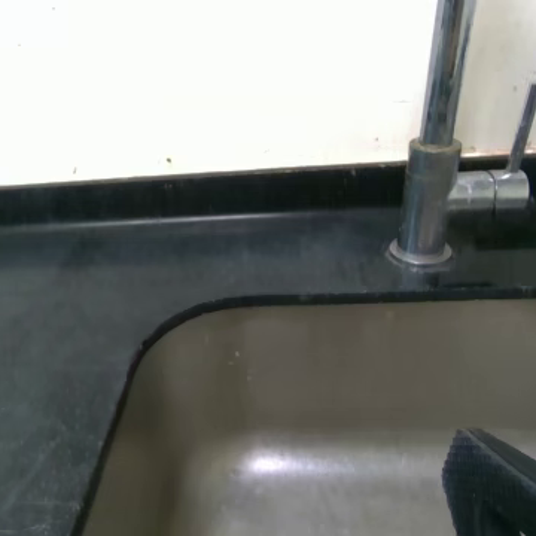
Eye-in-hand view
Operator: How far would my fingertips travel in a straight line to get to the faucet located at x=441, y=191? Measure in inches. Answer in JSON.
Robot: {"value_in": 13.3}
